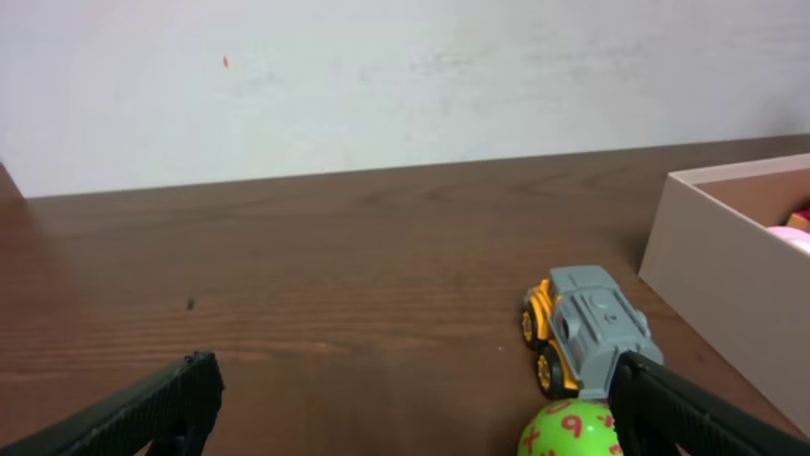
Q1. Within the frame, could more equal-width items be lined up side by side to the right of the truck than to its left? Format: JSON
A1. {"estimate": "no"}

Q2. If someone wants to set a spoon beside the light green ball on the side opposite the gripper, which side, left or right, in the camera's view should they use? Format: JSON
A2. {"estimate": "right"}

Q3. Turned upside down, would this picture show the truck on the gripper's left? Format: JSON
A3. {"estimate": "yes"}

